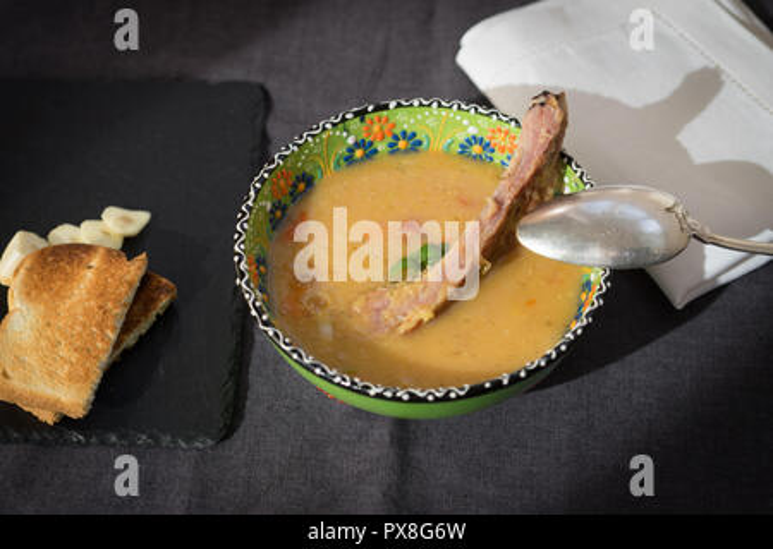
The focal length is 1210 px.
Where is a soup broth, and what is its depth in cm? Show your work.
Position in the image: (461, 328)
Opposite edges: (275, 239), (567, 325)
Apparent size = sqrt((567 - 275)**2 + (325 - 239)**2) = 304 px
True size ~ 13.4 cm
Distance from the camera = focal length * true size / apparent size = 1210 * 13.4 / 304 = 53.3 cm
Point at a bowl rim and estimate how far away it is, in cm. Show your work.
Position in the image: (354, 380)
Opposite edges: (248, 194), (553, 362)
Apparent size = sqrt((553 - 248)**2 + (362 - 194)**2) = 348 px
True size ~ 13.9 cm
Distance from the camera = focal length * true size / apparent size = 1210 * 13.9 / 348 = 48.3 cm
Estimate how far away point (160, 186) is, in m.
0.616
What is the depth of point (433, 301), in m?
0.517
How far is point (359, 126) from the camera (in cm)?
56.8
